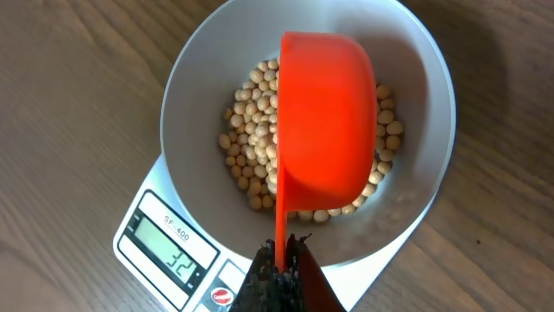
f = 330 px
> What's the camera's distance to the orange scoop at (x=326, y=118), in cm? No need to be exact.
9 cm.
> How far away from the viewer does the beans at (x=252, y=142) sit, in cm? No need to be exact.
Maybe 17 cm.
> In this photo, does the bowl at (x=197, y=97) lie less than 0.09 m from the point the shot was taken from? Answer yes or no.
No
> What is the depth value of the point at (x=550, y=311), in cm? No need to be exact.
Close to 17 cm.
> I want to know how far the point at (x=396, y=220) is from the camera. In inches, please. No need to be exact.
Looks like 5 in.
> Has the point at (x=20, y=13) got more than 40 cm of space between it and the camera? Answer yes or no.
No
